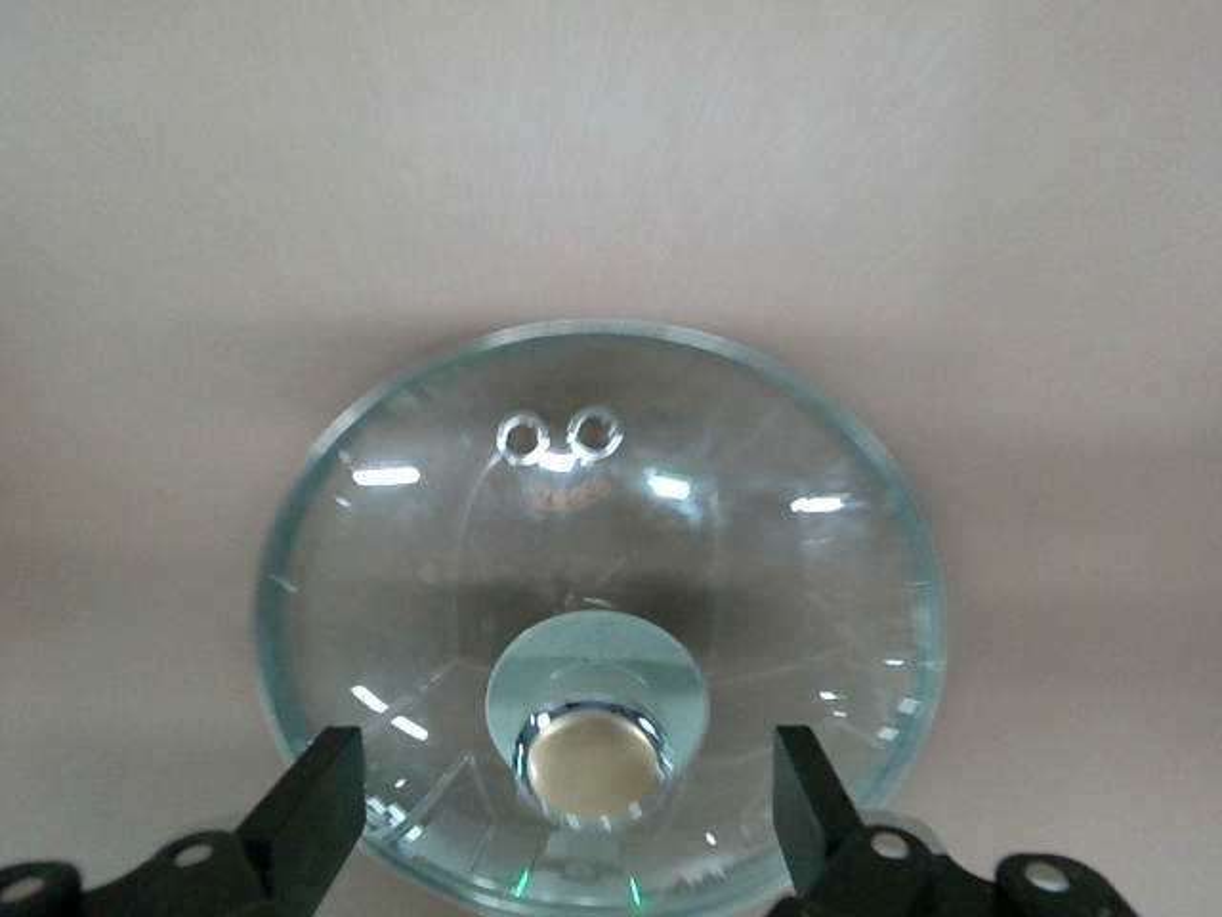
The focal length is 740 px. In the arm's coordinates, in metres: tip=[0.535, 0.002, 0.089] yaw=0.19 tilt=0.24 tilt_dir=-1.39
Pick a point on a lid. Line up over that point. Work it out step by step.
Lid: pixel (592, 553)
Going straight down, the gripper lands at: (587, 556)
Offset right in the image ≈ 0.002 m
Offset up in the image ≈ 0.002 m
Image right, in the arm's axes = (cos(yaw), sin(yaw)) = (cos(0.19), sin(0.19)) = (0.982, 0.189)
Image up, in the arm's axes = (-sin(yaw), cos(yaw)) = (-0.189, 0.982)
Move = offset right × image right + offset up × image up = 0.002 × (0.982, 0.189) + 0.002 × (-0.189, 0.982) = (0.002, 0.002) m
Target = tip + move = (0.535, 0.002) + (0.002, 0.002) = (0.537, 0.004) m
Length of the move = √(0.002² + 0.002²) = 0.003 m
Lined up already (within 0.02 m)? 0.003 < 0.02, so yes
